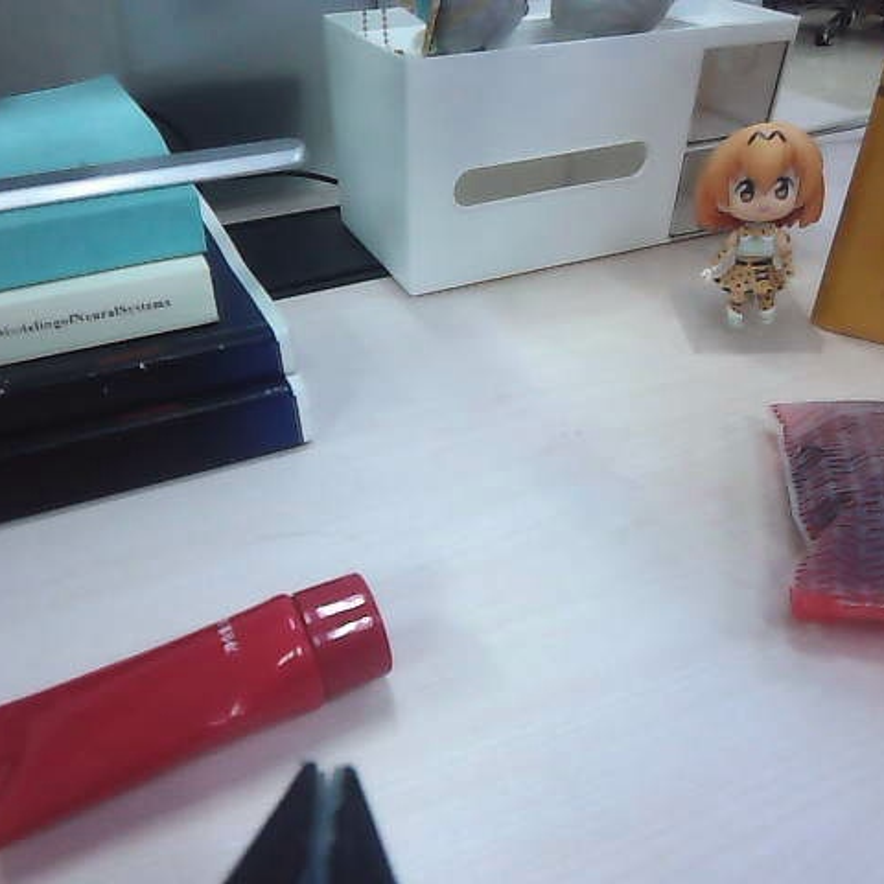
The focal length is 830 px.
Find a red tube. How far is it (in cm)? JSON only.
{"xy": [56, 750], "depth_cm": 21.7}
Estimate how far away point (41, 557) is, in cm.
30.4
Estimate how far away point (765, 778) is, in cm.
23.1
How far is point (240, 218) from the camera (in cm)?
55.2
